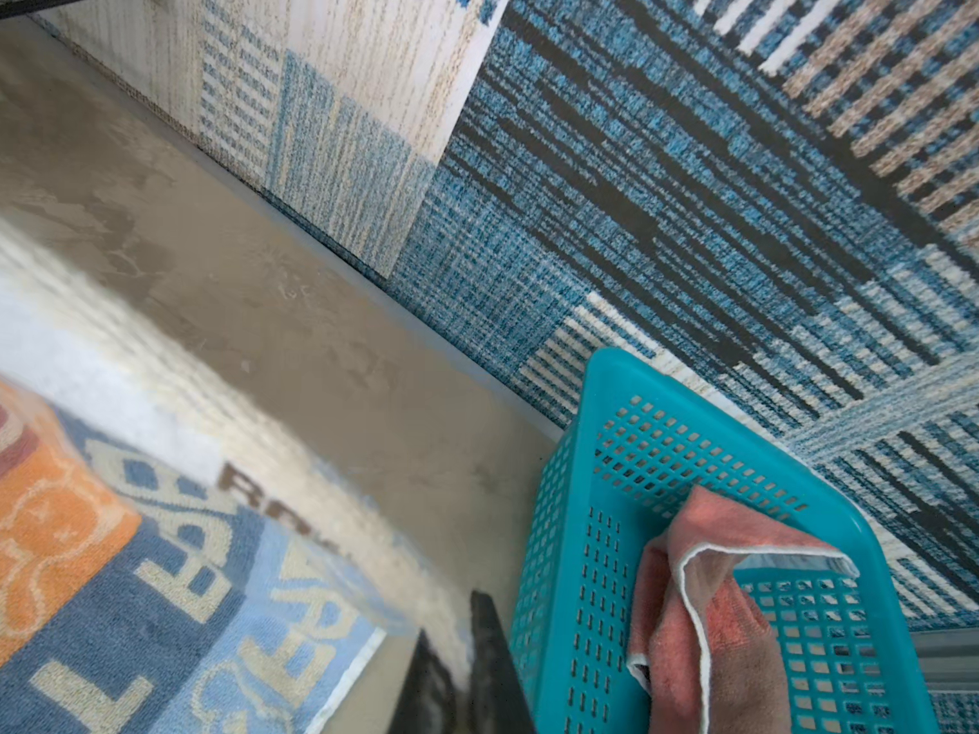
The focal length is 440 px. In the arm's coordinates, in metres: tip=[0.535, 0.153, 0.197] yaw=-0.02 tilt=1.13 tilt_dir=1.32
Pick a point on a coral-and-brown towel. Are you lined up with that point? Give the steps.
Coral-and-brown towel: pixel (704, 650)
Where the gripper would land, going straight down: (308, 677)
Error right in the picture ≈ 0.205 m
Error up in the picture ≈ 0.011 m
Picture right, in the arm's axes = (cos(yaw), sin(yaw)) = (cos(-0.02), sin(-0.02)) = (1.000, -0.020)
Picture up, in the arm's axes = (-sin(yaw), cos(yaw)) = (0.020, 1.000)
Move = error right · picture right + error up · picture up = 0.205 · (1.000, -0.020) + 0.011 · (0.020, 1.000) = (0.205, 0.007) m
Goal = tip + move = (0.535, 0.153) + (0.205, 0.007) = (0.740, 0.160) m
Distance to move = √(0.205² + 0.007²) = 0.205 m
Lined up (within 0.02 m)? 0.205 ≥ 0.02, so no
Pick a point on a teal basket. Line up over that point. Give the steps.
Teal basket: pixel (648, 441)
Where the gripper would land, going straight down: (308, 677)
Error right in the picture ≈ 0.208 m
Error up in the picture ≈ 0.138 m
Picture right, in the arm's axes = (cos(yaw), sin(yaw)) = (cos(-0.02), sin(-0.02)) = (1.000, -0.020)
Picture up, in the arm's axes = (-sin(yaw), cos(yaw)) = (0.020, 1.000)
Move = error right · picture right + error up · picture up = 0.208 · (1.000, -0.020) + 0.138 · (0.020, 1.000) = (0.211, 0.134) m
Goal = tip + move = (0.535, 0.153) + (0.211, 0.134) = (0.746, 0.287) m
Distance to move = √(0.211² + 0.134²) = 0.250 m
Lined up before moving (within 0.02 m)? 0.250 ≥ 0.02, so no
